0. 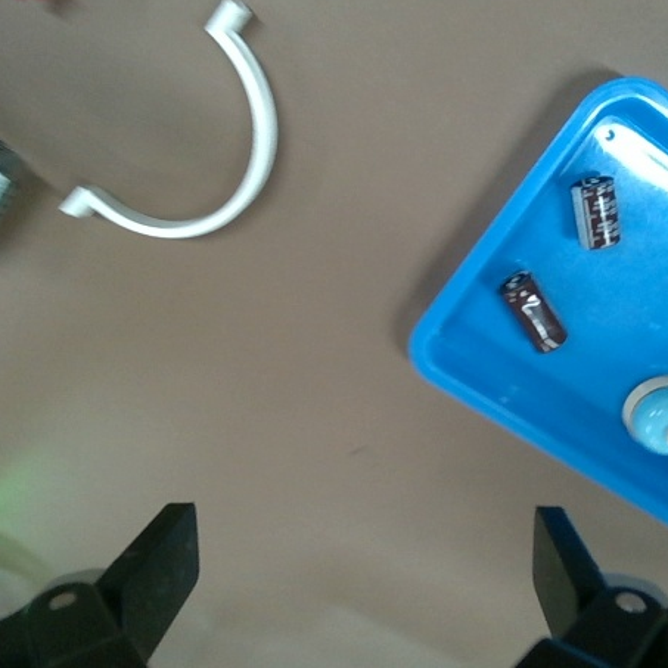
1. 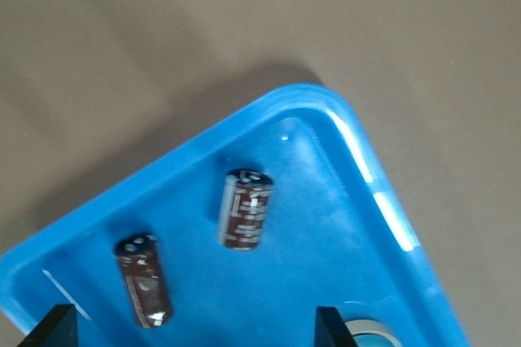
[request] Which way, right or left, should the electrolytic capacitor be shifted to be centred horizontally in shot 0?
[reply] left
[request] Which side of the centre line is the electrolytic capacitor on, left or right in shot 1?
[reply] left
